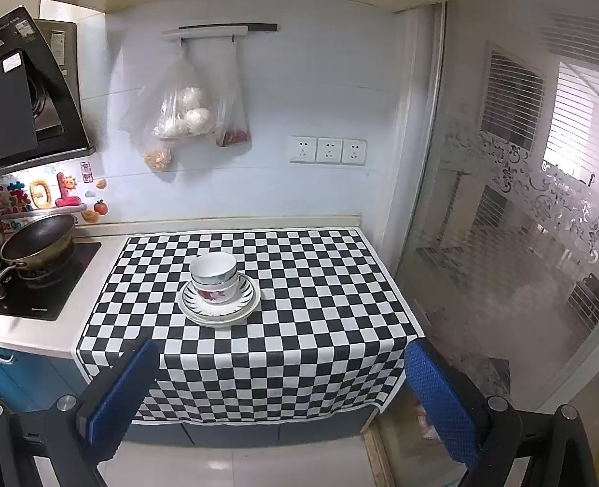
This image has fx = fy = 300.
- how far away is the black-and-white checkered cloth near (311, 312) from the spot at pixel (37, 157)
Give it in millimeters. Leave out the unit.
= 1033
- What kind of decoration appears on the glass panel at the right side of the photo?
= The glass panel bears a band of ornate, scrolling swirl designs.
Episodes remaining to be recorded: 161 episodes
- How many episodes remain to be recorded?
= There are 161 episodes remaining to be recorded.
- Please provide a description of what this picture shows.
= The picture shows a kitchen viewed from between two gripper fingers, with dishes stacked on a cloth-covered counter, a pan on a cooktop to the left, plastic bags hanging on the wall, and a glass panel to the right.
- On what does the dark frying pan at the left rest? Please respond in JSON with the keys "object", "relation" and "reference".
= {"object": "frying pan", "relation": "on", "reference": "black cooktop"}
